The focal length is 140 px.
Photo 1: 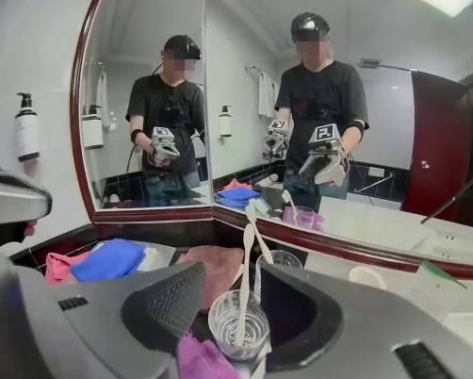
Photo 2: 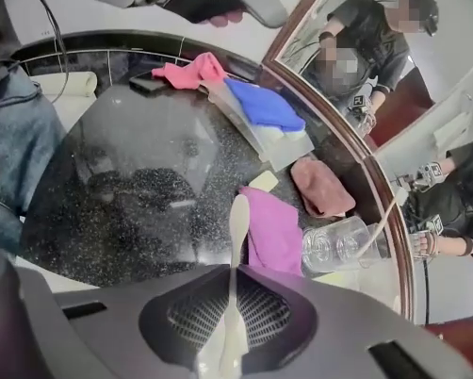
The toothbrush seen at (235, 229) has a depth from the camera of 10.5cm.
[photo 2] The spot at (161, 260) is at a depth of 13.8cm.
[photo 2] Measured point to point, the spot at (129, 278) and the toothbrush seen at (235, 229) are 13.2cm apart.
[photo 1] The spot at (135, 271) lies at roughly 23.3cm from the camera.
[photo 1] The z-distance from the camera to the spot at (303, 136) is 68.4cm.
